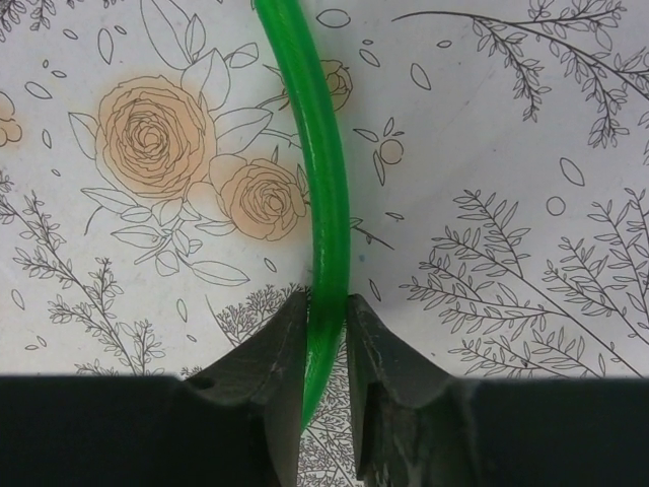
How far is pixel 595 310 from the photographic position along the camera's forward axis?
147mm

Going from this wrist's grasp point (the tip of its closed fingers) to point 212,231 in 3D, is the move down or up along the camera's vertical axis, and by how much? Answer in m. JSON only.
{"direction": "up", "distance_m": 0.024}

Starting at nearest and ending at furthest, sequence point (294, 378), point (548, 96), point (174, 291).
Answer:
point (294, 378)
point (548, 96)
point (174, 291)

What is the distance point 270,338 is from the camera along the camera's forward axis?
0.100 m

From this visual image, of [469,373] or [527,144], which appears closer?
[527,144]

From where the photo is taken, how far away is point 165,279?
0.510 ft

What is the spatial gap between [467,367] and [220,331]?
0.090 m

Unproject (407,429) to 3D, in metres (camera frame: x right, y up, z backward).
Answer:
(0.009, -0.021, -0.050)

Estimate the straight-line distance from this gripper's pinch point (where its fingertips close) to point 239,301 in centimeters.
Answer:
3.2

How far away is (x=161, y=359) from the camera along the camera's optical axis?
0.164 metres

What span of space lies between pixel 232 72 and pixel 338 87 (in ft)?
0.108

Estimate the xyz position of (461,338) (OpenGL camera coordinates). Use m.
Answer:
(0.048, -0.033, -0.153)

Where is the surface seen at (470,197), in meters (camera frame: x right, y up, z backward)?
(0.047, 0.015, -0.140)

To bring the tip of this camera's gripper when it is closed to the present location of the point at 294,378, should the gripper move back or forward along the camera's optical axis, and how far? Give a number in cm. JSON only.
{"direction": "back", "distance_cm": 4.2}

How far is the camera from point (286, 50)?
12.6 centimetres

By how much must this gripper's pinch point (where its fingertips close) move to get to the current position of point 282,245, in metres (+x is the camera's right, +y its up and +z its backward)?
(-0.015, 0.019, 0.000)

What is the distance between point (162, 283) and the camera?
156mm

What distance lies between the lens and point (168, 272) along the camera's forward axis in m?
0.155

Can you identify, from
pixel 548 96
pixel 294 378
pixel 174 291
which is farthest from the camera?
pixel 174 291

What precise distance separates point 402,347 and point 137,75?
115mm

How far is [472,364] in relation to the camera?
15.5cm

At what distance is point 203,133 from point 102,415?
120mm

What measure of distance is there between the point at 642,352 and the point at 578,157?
0.241 feet

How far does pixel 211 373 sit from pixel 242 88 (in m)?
0.091

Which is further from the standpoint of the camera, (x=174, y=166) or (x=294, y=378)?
(x=174, y=166)

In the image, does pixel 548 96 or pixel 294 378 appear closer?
pixel 294 378

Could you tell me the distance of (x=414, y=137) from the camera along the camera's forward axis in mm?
136
